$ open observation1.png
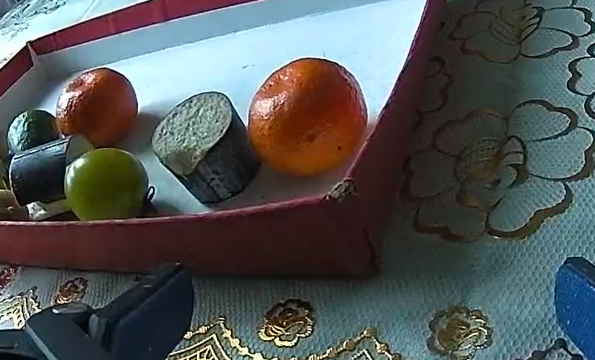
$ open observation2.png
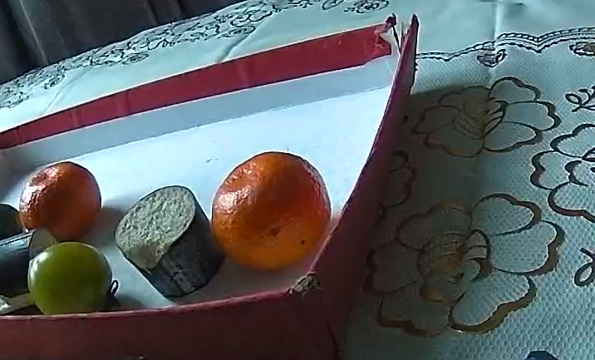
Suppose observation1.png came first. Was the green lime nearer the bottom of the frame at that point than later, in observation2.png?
No
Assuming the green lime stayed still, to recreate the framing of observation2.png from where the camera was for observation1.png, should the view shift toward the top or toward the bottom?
Toward the top
